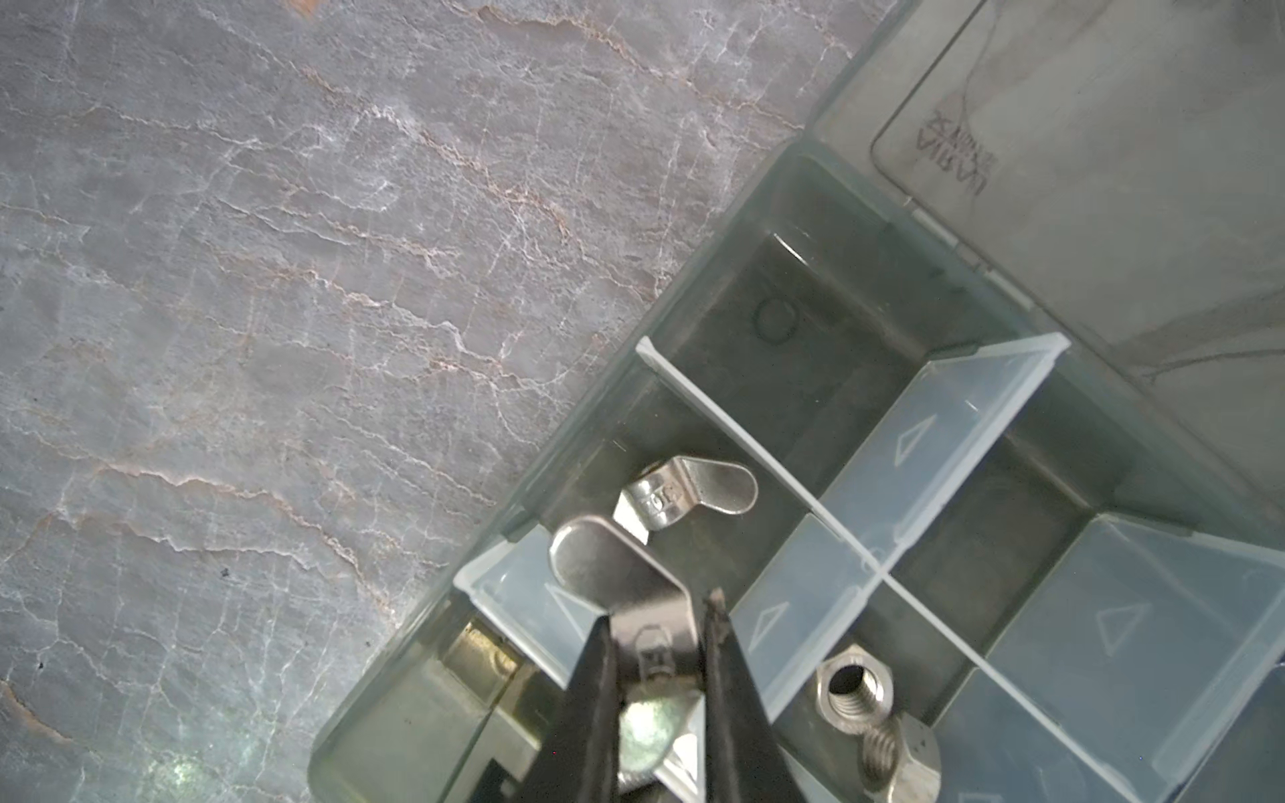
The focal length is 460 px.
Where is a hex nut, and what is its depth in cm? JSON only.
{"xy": [854, 678], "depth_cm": 14.9}
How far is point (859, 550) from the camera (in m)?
0.10
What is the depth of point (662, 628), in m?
0.09
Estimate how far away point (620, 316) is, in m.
0.16
